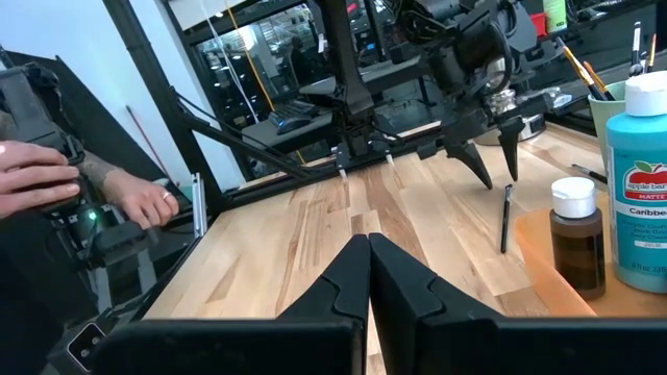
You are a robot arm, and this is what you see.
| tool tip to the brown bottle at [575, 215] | 8.4 in |
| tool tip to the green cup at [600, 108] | 15.4 in |
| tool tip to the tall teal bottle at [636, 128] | 8.7 in |
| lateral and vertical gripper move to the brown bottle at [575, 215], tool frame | right by 6.4 in, then down by 2.0 in |
